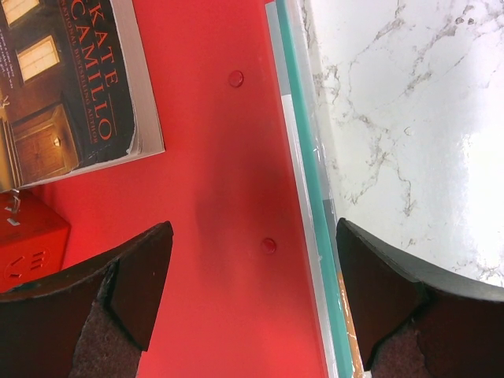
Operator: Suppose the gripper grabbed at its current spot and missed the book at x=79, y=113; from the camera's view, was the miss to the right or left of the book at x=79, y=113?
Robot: right
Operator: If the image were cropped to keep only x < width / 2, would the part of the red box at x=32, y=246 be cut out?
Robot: no
